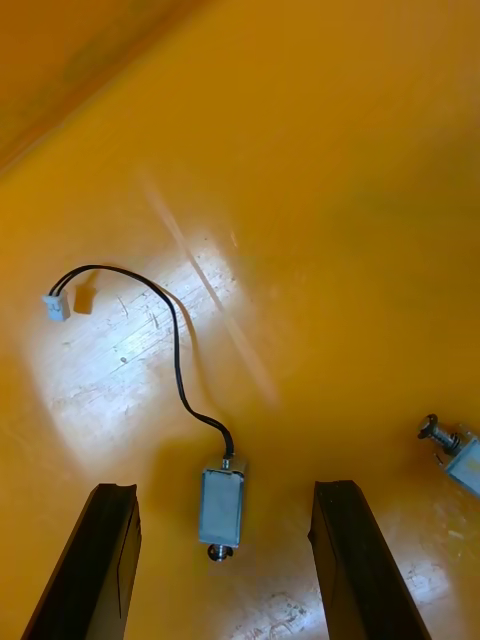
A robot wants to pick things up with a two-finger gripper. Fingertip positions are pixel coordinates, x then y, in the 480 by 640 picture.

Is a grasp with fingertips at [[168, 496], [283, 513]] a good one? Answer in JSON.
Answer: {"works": true}

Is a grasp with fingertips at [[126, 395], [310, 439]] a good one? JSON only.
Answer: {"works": false, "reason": "misses"}

